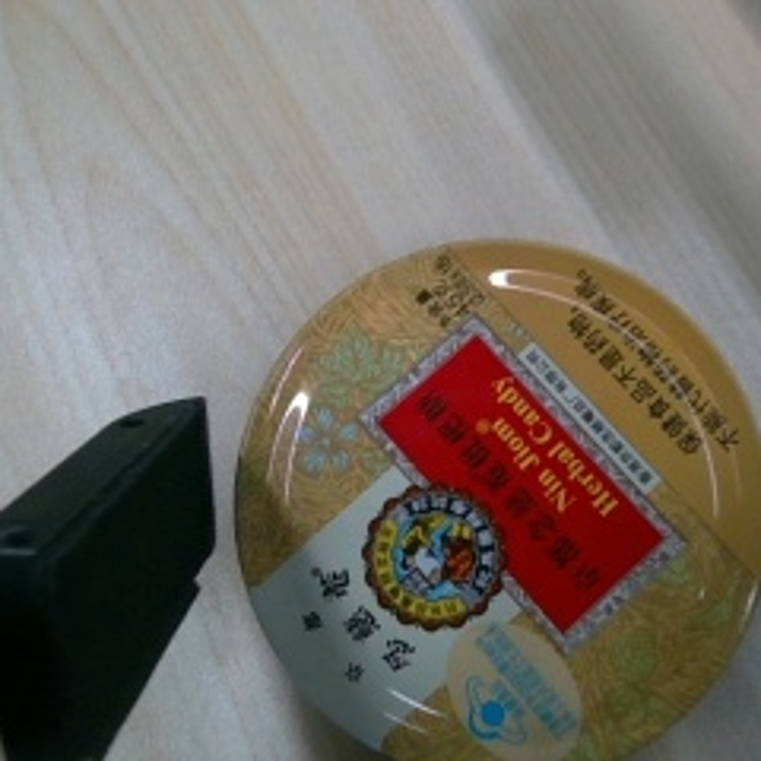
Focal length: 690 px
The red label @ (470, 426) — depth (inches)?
Around 3.6 inches.
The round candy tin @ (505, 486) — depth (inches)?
Around 3.5 inches.
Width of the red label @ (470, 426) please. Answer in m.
Around 0.014 meters.
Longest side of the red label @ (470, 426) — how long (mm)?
Around 35 millimeters.
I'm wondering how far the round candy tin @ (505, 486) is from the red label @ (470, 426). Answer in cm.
Around 0.9 centimeters.
